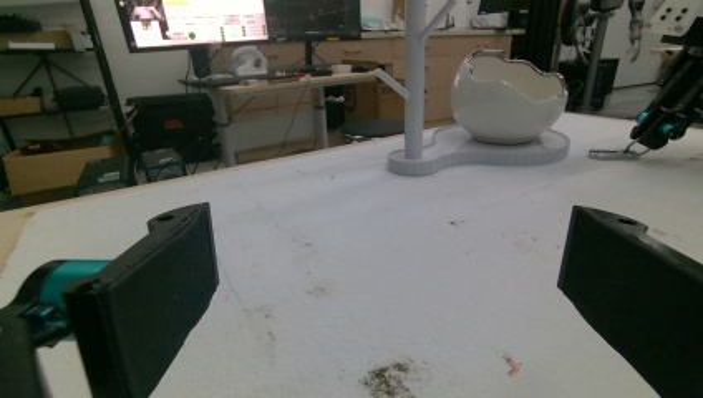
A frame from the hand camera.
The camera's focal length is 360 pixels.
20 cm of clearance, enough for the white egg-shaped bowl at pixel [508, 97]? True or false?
true
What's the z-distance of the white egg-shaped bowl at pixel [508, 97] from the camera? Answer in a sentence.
Looking through the camera, the white egg-shaped bowl at pixel [508, 97] is about 39.3 cm away.
